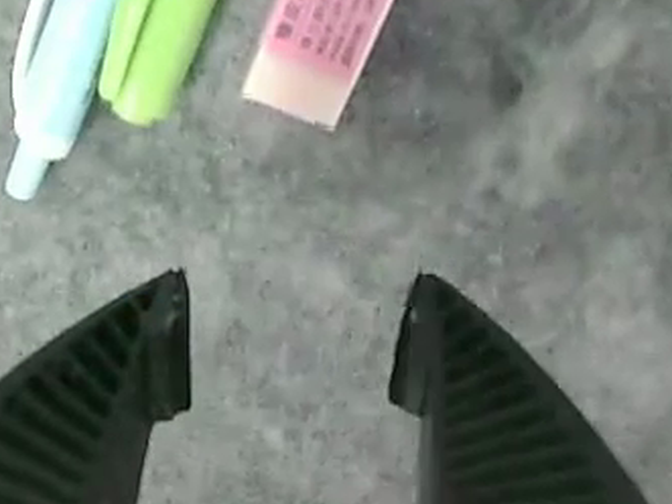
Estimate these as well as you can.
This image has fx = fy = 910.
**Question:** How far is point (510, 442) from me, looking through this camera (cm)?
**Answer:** Around 10.1 centimeters.

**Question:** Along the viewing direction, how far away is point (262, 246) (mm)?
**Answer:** Roughly 163 millimeters from the viewpoint.

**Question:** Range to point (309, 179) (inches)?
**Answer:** About 6.2 inches from the camera.

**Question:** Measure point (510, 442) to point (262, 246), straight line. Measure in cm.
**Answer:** Straight line: 7.2 centimeters.

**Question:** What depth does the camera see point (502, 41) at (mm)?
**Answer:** That's 149 millimeters.

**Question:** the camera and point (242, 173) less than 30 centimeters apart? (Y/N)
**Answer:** Y

